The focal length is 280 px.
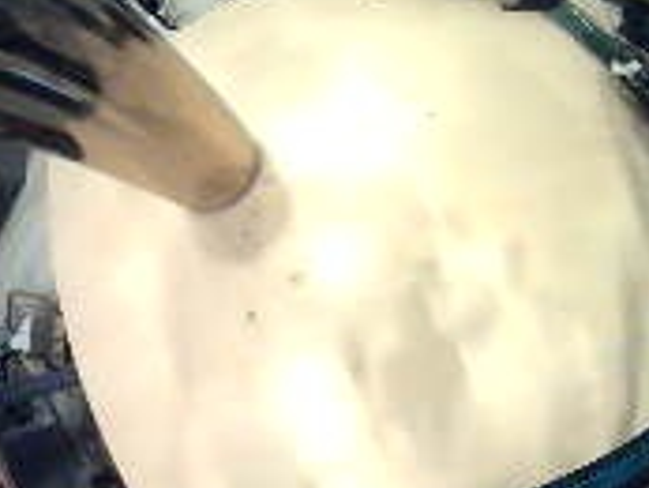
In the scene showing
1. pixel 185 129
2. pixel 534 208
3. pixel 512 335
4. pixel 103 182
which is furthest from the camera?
pixel 103 182

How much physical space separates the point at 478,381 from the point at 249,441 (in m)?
0.239

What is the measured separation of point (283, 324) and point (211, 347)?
3.28 inches

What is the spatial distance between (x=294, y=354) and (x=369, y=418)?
0.311 feet

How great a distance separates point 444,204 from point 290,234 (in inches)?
5.64

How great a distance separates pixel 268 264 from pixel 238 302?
4.8cm

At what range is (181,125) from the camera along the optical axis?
7.27 inches

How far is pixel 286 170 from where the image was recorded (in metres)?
0.292

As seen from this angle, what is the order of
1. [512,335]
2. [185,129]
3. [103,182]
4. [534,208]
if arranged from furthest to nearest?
[103,182] > [534,208] > [512,335] > [185,129]

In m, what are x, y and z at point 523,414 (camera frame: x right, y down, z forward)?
(0.195, 0.141, 0.198)

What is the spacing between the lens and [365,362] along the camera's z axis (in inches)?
9.26

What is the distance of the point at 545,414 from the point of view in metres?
0.193

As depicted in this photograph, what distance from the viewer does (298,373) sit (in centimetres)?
24.3

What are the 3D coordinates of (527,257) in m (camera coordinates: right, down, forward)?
(0.185, -0.003, 0.234)

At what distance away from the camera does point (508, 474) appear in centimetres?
18.3

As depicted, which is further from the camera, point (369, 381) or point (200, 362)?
point (200, 362)

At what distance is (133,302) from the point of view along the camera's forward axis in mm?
294

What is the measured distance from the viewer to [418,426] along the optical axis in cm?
21.2

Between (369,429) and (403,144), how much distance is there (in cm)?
27.5

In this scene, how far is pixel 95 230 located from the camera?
1.085ft

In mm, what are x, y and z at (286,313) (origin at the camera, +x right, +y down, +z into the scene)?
(-35, 63, 258)

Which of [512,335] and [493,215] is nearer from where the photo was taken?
[512,335]

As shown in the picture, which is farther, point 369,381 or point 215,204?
point 215,204
